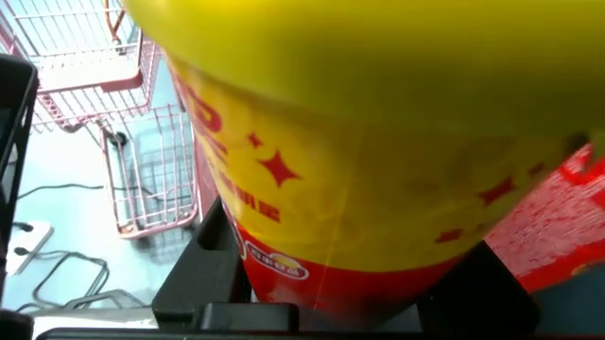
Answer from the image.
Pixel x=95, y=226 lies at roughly 115.5 centimeters from the camera.
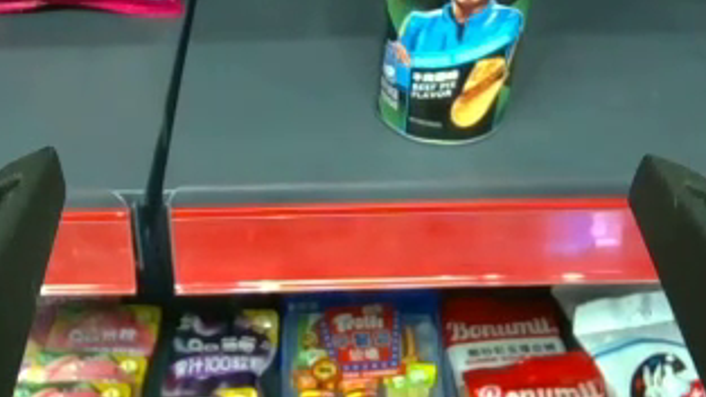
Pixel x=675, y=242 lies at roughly 11.7 centimeters from the camera.
